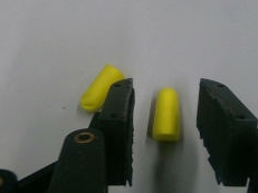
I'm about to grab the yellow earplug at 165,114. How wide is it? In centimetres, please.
1.1 cm.

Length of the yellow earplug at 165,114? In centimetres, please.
2.5 cm.

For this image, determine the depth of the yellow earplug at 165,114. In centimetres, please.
11.0 cm.

